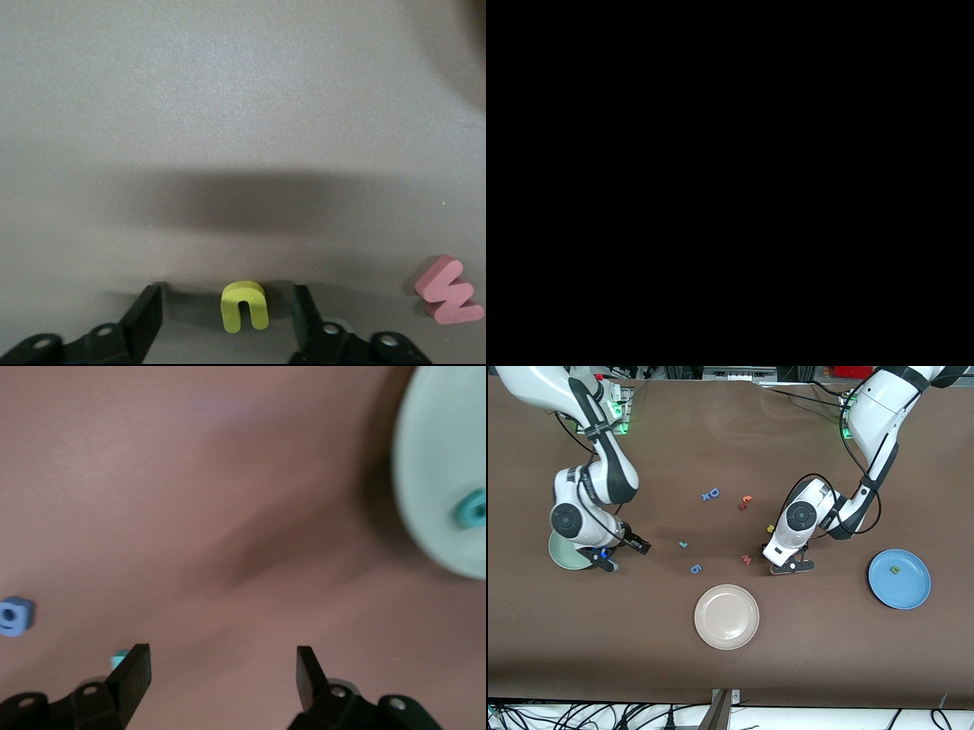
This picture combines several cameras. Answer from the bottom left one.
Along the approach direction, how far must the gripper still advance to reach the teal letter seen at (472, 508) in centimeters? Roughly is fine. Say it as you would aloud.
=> Five centimetres
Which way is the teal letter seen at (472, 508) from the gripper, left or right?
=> Right
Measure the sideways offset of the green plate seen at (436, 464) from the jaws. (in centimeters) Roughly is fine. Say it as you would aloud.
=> Fourteen centimetres right
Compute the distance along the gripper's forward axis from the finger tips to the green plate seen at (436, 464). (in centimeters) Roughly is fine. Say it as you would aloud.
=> Five centimetres
